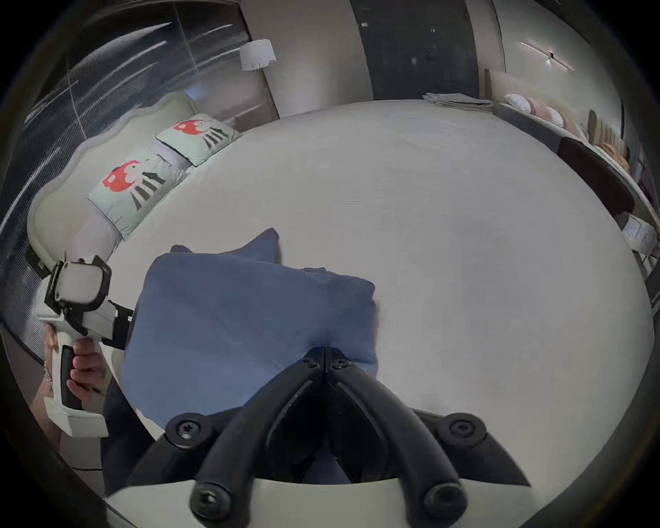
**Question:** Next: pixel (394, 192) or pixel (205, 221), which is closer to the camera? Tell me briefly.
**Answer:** Closer: pixel (394, 192)

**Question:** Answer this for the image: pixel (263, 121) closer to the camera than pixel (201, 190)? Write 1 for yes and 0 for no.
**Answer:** 0

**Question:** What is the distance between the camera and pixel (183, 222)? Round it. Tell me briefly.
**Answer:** 33 cm.

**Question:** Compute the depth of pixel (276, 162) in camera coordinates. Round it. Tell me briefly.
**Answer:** Around 38 cm.

